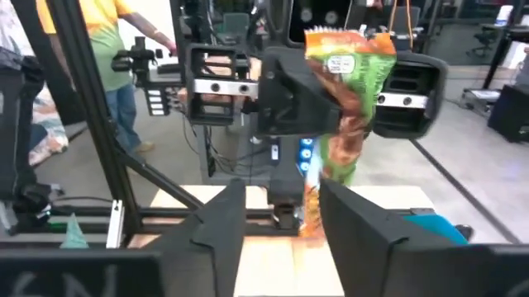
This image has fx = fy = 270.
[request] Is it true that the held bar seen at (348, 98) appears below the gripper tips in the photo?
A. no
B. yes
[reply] A.
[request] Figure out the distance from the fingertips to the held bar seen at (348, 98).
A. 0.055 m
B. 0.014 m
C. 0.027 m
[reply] A.
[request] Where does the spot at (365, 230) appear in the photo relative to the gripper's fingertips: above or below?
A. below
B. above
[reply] A.
